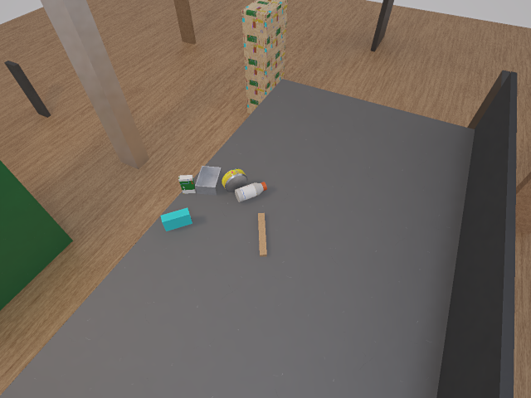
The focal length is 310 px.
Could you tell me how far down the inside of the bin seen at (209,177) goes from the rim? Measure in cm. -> 4
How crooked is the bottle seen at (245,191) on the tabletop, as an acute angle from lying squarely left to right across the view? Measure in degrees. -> 26
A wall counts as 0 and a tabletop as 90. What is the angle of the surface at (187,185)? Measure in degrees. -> 0
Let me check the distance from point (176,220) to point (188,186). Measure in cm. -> 15
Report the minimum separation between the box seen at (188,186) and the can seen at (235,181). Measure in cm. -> 10
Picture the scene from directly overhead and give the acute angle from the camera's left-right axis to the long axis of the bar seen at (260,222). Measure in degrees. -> 87
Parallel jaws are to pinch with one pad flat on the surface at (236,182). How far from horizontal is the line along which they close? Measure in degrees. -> 0
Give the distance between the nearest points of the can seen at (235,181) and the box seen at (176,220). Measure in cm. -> 14
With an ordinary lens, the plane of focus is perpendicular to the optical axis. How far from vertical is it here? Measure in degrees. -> 51
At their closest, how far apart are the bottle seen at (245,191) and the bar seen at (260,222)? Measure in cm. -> 7
